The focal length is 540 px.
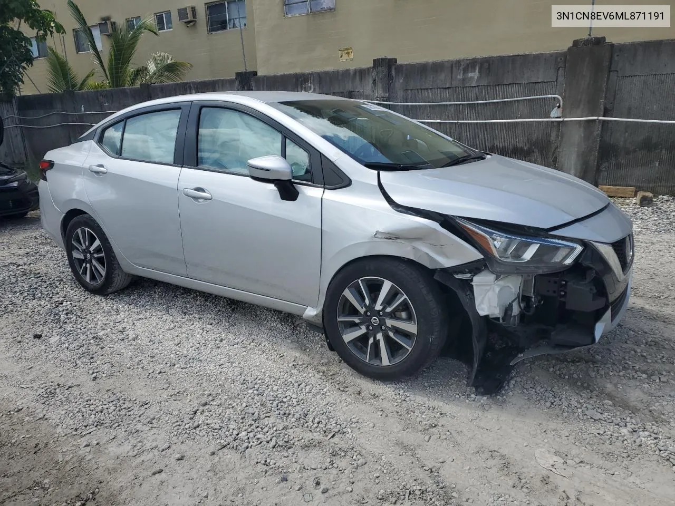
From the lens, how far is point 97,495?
249 cm

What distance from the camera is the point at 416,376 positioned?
10.9 ft

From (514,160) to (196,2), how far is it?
626 inches

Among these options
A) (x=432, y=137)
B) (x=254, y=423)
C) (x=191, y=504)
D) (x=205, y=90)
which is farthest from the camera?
(x=205, y=90)

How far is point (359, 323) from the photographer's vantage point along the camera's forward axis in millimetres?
3219

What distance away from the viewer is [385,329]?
3.14m

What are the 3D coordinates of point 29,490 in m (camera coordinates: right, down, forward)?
(-1.45, 1.12, 2.54)

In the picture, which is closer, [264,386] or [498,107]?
[264,386]

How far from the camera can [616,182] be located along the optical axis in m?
7.74

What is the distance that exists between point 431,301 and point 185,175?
204 cm

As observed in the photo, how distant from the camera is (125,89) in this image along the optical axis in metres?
13.0

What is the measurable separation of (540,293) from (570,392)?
67 centimetres

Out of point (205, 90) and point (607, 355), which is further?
point (205, 90)

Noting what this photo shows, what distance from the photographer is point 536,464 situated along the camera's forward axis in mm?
2568

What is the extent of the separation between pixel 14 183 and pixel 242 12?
10.6m

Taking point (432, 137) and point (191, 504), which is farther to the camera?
point (432, 137)

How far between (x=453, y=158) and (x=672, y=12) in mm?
9450

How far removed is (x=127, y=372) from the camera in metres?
3.57

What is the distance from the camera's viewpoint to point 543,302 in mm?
2951

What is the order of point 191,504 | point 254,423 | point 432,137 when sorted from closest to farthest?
point 191,504, point 254,423, point 432,137

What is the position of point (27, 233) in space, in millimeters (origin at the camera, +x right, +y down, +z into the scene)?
(-4435, -283, 7746)

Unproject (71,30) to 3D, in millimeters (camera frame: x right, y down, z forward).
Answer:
(-9852, -8248, 20078)

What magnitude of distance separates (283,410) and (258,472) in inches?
19.8
